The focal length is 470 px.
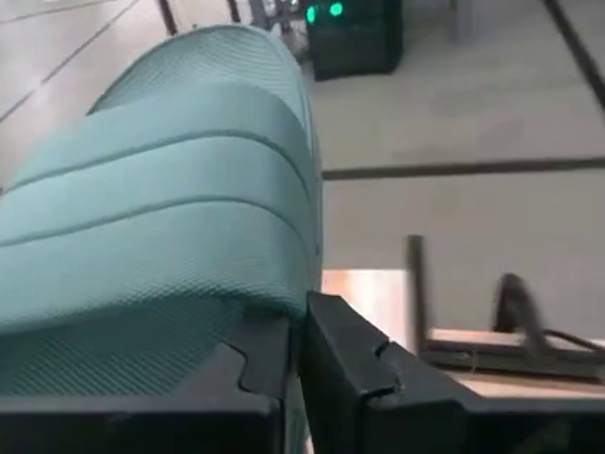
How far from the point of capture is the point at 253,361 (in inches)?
2.66

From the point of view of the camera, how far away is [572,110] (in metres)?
2.141

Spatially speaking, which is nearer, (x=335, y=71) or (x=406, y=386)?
(x=406, y=386)

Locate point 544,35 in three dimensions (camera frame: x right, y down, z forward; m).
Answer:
(1.299, -1.040, 2.690)

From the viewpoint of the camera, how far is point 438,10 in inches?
124.42

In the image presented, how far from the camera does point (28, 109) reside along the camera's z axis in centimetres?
316.3

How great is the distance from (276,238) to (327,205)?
6.032 ft

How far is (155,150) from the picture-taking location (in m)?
0.126

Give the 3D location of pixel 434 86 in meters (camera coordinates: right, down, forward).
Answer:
(0.663, -0.720, 2.484)

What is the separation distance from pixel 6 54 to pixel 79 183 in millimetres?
5220

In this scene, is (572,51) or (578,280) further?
(572,51)

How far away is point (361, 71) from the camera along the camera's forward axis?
8.840ft

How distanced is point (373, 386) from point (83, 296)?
68 mm

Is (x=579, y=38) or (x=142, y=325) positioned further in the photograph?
(x=579, y=38)

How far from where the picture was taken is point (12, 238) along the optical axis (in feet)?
0.378

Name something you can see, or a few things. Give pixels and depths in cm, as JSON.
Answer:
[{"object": "ribbed strap", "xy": [215, 267], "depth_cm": 9.5}]

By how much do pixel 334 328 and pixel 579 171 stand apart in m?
2.044

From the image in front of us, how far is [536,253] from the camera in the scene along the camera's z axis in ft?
5.260
